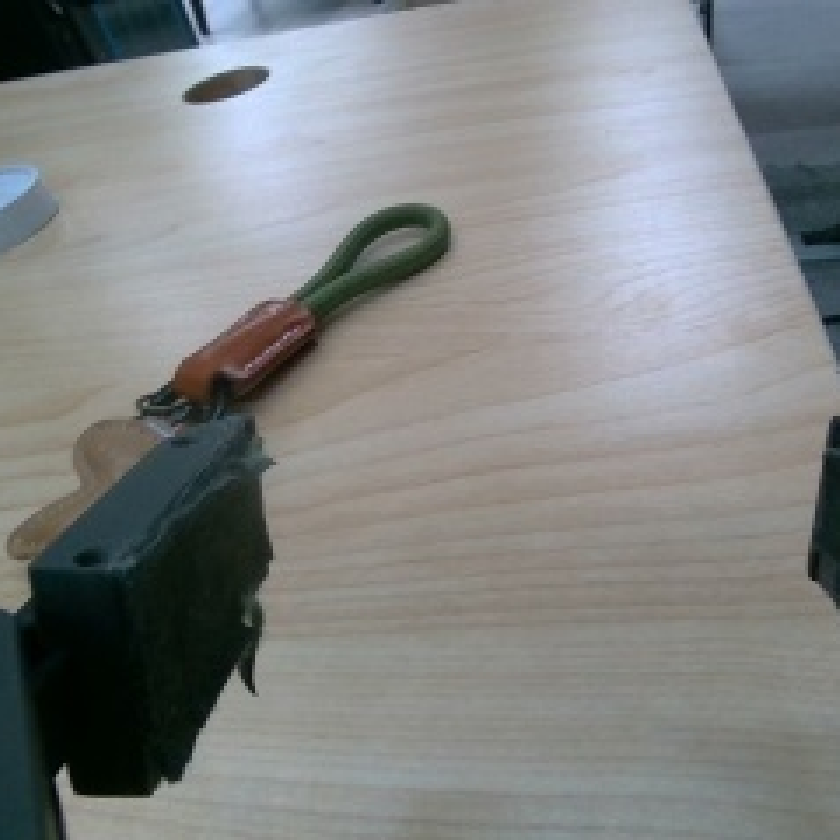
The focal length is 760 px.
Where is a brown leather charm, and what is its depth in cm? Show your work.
Position in the image: (271, 334)
Edges: (189, 397), (307, 308)
Size in pixels = sqrt((307 - 189)^2 + (397 - 308)^2) = 148 px
True size: about 4.0 cm
Depth = focal length * true size / size in pixels = 760 * 4.0 / 148 = 20.5 cm
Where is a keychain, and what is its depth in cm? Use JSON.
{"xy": [225, 372], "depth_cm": 19.6}
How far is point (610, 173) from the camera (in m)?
0.264
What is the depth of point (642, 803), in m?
0.116
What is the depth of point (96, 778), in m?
0.068
